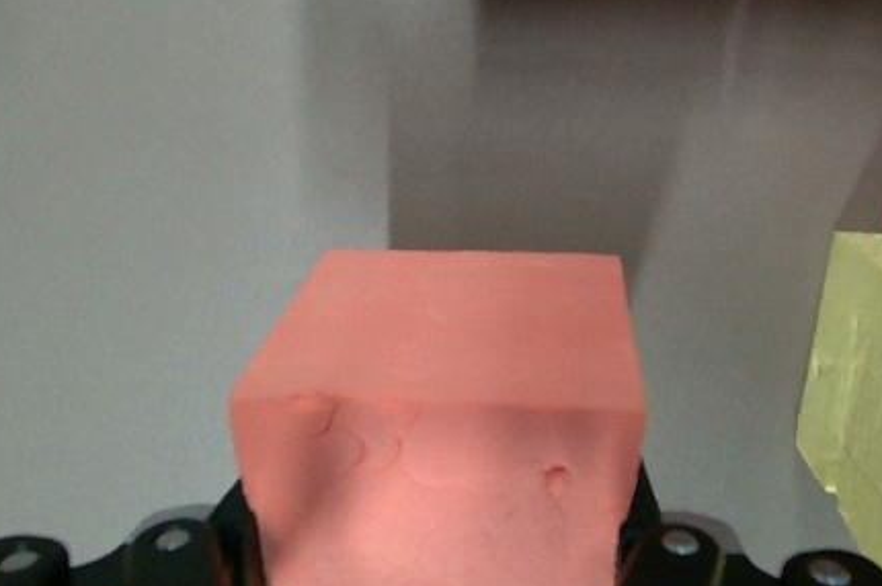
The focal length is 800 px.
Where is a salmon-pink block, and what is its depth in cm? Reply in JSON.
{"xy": [439, 410], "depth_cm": 11.8}
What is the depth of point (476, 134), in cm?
20.1
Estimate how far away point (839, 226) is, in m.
0.206
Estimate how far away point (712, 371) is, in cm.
21.8
